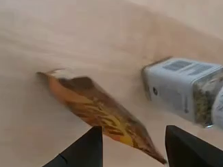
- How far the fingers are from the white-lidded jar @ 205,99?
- From the end effector fingertips to the white-lidded jar @ 205,99 it is 88 millimeters.
